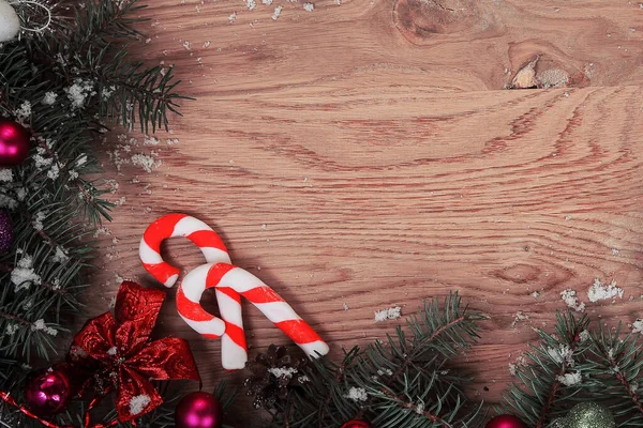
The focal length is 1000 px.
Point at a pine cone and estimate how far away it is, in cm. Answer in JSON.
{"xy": [274, 377], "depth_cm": 60.6}
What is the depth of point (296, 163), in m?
0.634
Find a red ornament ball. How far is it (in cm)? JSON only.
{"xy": [48, 392], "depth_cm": 59.1}
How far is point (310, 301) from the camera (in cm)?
63.9
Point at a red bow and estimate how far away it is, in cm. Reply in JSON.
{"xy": [131, 352], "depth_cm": 61.6}
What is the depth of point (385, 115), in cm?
62.7
